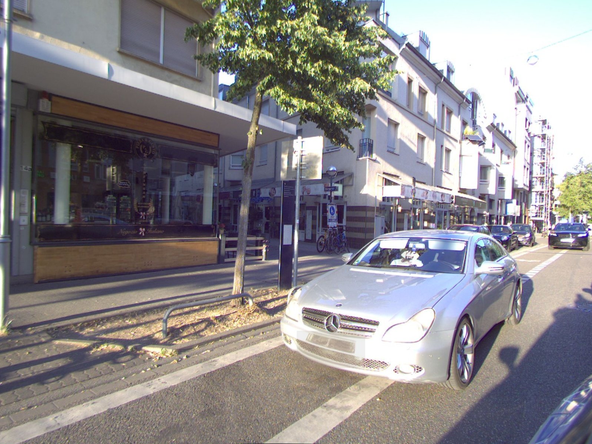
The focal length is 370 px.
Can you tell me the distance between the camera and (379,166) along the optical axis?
59.7 feet

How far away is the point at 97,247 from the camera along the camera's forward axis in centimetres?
785

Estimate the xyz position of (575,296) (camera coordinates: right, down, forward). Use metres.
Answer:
(5.56, 1.42, 7.58)

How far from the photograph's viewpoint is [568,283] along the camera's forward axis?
9295mm

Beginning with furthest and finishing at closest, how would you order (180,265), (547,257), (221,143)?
(547,257)
(221,143)
(180,265)

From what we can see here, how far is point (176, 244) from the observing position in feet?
30.8

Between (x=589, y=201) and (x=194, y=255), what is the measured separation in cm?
6180

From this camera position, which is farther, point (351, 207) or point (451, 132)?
point (451, 132)

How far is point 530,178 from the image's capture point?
159 feet

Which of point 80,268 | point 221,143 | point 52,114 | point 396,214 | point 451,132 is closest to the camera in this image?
point 52,114

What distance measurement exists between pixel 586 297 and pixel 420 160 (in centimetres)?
1566

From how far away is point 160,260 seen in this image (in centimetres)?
903

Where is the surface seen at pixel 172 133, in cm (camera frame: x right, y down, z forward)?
(-316, -219, 927)

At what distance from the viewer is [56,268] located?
7.24 metres

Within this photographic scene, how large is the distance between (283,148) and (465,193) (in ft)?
74.9

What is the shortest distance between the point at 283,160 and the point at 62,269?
500 cm

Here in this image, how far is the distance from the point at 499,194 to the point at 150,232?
3912 centimetres

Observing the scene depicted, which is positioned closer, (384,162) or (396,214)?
(384,162)

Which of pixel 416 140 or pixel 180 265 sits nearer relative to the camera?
pixel 180 265

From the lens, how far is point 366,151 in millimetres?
17924

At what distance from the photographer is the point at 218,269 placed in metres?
9.67

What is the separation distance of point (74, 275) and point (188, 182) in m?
12.5

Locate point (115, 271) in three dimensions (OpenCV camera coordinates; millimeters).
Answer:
(-4097, 1077, 8158)
